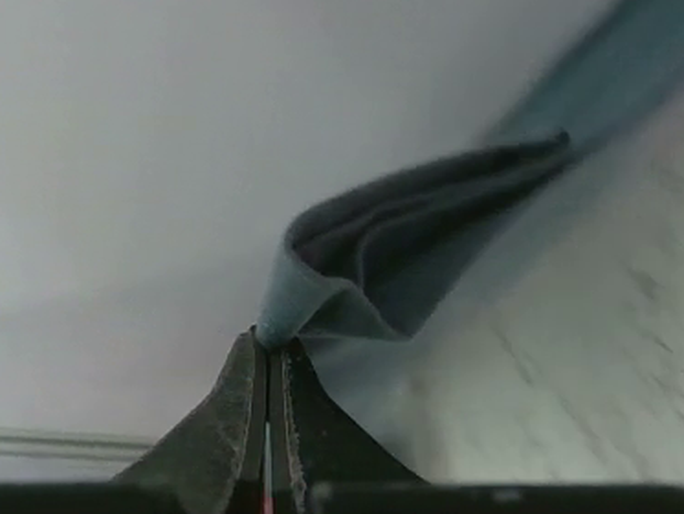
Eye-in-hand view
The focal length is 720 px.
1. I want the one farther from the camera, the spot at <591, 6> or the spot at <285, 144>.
The spot at <285, 144> is the farther one.
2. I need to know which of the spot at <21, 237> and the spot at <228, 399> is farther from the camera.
My answer is the spot at <21, 237>.
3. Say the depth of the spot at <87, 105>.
It's about 43.0 centimetres away.
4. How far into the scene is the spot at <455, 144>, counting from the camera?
Around 48.8 centimetres.
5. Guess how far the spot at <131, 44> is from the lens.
The depth is 39.2 centimetres.
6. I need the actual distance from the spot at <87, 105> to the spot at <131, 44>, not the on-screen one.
~6.0 centimetres
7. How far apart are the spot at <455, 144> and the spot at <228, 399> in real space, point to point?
I get 40.7 centimetres.
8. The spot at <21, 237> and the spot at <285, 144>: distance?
23.5 centimetres or so.
